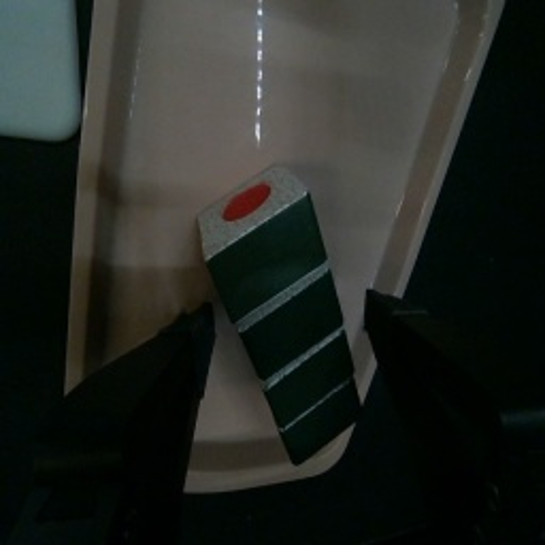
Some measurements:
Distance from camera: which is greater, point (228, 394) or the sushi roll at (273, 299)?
Point (228, 394).

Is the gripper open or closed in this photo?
The gripper is open, with its two fingers apart.

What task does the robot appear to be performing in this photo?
The robot appears to be picking up a toy sushi roll from a tray or placing it there.

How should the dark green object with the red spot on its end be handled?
It should be held gently and evenly across its sides so that its segments stay together.

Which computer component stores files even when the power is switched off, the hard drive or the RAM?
The hard drive

